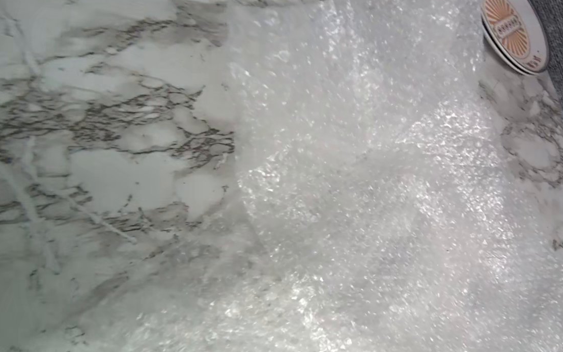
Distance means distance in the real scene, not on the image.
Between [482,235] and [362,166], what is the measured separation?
6.50 inches

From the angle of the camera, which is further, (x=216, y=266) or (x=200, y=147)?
(x=200, y=147)

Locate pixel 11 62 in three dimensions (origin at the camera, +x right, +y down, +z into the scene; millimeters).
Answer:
(-153, -59, 230)

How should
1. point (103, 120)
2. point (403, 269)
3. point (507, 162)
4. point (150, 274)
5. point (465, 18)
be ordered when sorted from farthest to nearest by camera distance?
1. point (507, 162)
2. point (465, 18)
3. point (403, 269)
4. point (103, 120)
5. point (150, 274)

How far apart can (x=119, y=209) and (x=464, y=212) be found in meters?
0.321

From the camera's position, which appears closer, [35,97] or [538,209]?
[35,97]

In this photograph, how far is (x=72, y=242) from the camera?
0.682 feet

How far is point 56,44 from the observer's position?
0.798 ft

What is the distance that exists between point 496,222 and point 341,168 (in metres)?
0.214

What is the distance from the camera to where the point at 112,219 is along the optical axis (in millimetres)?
219

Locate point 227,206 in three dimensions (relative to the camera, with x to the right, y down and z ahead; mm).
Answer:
(-36, 21, 249)

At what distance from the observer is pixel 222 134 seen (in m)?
0.266

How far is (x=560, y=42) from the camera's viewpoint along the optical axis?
1.858 ft

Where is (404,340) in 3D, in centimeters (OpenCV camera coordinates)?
(10.4, 12.9, 26.5)

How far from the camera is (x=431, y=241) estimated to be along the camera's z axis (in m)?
0.313

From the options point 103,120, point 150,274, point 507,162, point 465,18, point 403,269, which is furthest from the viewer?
point 507,162

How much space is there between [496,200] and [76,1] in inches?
16.81

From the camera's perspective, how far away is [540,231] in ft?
1.299

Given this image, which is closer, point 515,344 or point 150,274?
point 150,274

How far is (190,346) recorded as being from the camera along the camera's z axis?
0.689 feet

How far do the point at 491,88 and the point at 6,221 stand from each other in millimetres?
518

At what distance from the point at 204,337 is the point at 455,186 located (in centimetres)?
28.9

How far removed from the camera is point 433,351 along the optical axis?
0.272 metres
